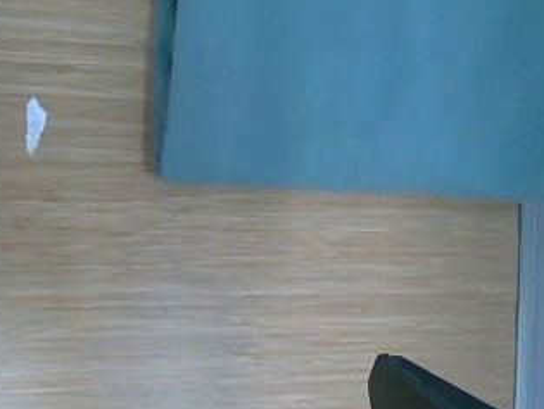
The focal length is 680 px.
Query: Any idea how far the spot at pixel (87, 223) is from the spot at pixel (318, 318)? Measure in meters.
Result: Approximately 0.146m.
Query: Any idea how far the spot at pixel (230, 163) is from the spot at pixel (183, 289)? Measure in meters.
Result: Approximately 0.075m.
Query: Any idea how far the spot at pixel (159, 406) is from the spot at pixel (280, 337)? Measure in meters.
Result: Approximately 0.081m.
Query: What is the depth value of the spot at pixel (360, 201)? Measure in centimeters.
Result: That's 41.7cm.
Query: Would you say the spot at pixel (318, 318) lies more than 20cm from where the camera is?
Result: yes
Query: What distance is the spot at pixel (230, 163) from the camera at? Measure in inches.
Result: 14.2in.
